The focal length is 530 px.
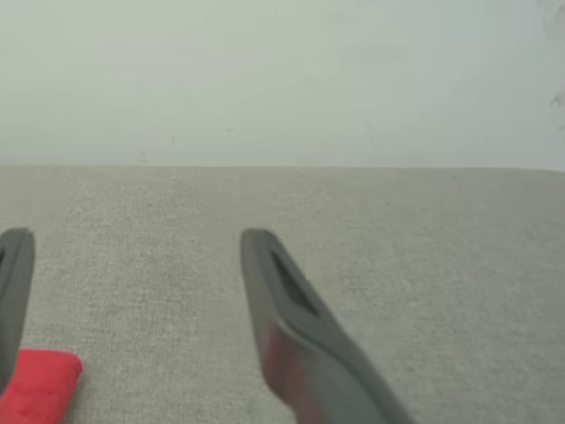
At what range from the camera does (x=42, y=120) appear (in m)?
0.610

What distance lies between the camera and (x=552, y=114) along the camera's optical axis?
0.671m

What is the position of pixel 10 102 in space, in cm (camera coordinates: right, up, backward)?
(-33.6, 14.1, -59.4)

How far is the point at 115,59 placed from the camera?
587mm

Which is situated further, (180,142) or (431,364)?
(180,142)

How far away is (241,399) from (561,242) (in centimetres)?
26.2

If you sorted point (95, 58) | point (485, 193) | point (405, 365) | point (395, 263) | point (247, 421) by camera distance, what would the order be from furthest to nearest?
point (95, 58) → point (485, 193) → point (395, 263) → point (405, 365) → point (247, 421)

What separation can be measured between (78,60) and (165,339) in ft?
1.447

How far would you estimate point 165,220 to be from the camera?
0.378 metres

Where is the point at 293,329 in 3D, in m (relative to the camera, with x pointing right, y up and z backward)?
(0.001, -0.018, -0.086)

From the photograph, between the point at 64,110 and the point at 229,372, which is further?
the point at 64,110

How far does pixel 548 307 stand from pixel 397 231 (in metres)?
0.096

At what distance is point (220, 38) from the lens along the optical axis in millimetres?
591

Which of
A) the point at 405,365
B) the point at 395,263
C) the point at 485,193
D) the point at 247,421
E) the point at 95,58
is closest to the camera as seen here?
the point at 247,421

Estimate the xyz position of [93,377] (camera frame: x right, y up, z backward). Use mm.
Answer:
(-89, -80, -239)

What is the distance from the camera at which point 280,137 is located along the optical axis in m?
0.654

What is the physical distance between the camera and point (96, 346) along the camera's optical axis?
0.257 m

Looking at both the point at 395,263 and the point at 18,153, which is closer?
the point at 395,263

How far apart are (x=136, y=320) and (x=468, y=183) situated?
31.4cm

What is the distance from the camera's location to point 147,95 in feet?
2.004

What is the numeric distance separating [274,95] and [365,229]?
0.949 feet

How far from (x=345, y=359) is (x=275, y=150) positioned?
58.7 cm

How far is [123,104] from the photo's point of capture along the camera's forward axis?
2.009ft
